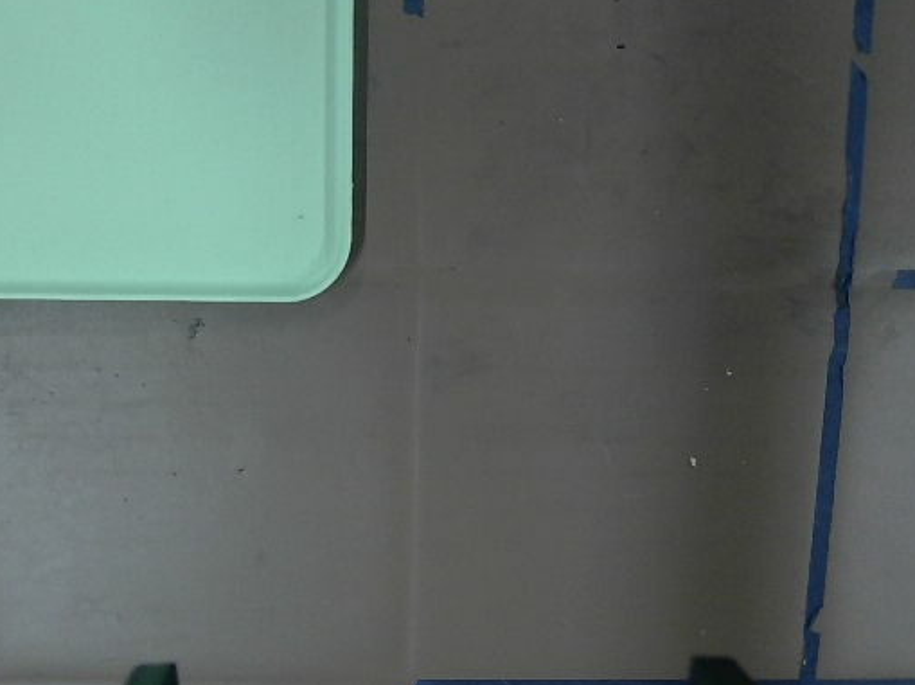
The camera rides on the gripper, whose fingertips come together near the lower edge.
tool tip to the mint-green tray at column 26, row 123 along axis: 11.3 in
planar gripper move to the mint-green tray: left by 7.5 in, up by 6.4 in
